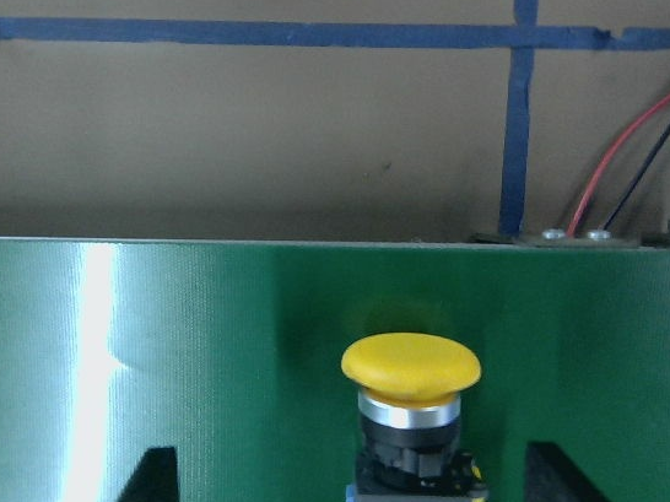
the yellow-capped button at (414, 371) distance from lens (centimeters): 16
